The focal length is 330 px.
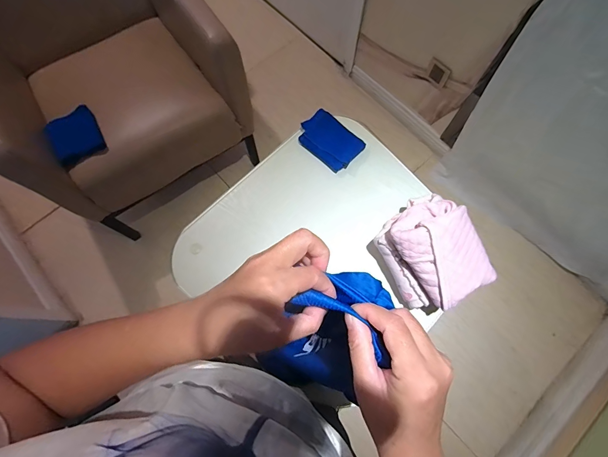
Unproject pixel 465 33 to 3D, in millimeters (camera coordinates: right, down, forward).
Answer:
(507, -610, 1032)

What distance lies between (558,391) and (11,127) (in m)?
1.901

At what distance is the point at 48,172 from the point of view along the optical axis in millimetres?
872

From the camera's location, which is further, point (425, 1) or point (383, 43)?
point (383, 43)

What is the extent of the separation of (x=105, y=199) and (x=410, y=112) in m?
1.211

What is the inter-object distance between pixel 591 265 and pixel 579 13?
0.865 m

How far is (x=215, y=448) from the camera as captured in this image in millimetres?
220

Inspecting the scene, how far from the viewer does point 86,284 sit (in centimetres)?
128.9

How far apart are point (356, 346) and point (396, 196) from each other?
23.19 inches

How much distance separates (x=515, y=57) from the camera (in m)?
0.912

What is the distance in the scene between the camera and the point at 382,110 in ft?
5.028

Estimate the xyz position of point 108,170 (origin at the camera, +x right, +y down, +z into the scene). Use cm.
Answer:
(-57.3, -17.0, 96.2)

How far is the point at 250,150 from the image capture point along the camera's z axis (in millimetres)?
1301

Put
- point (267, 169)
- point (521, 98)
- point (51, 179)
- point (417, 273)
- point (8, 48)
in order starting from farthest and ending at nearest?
point (8, 48) > point (521, 98) > point (51, 179) > point (267, 169) > point (417, 273)

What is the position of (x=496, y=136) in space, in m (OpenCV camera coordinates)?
(0.661, -0.315, 1.132)

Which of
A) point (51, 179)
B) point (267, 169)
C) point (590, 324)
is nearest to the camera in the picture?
point (267, 169)

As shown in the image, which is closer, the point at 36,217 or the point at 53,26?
the point at 53,26

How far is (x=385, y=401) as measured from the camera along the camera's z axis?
0.747 feet

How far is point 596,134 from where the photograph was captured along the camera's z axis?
0.923 metres

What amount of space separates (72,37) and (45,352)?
131.7cm

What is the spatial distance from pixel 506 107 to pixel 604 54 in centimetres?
26.3

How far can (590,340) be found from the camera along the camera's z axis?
1199 mm
